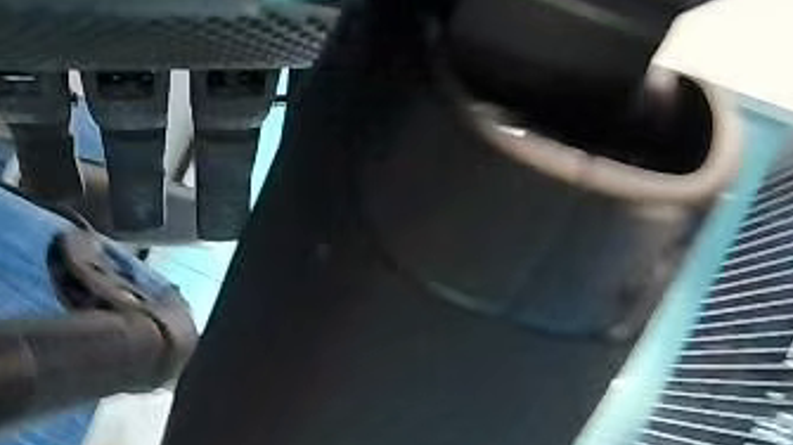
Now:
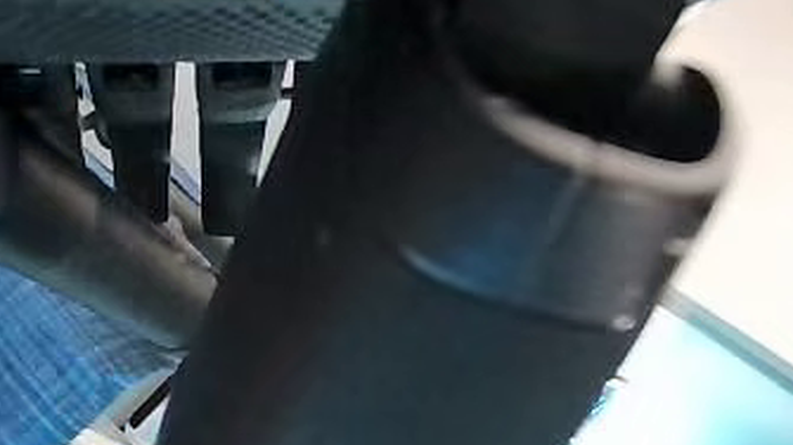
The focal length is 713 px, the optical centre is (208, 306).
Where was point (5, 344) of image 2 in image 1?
out of view
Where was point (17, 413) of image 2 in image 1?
out of view
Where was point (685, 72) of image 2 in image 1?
on the gripper
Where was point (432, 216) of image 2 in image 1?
on the gripper
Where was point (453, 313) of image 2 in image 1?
on the gripper
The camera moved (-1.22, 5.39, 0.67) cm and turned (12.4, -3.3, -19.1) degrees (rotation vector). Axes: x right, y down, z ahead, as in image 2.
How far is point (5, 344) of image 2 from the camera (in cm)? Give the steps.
Match in image 1: out of view, so can't triangulate
Depth by eye ≈ 27.9 cm
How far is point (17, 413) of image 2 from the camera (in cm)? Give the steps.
Match in image 1: out of view, so can't triangulate
Depth by eye ≈ 26.8 cm
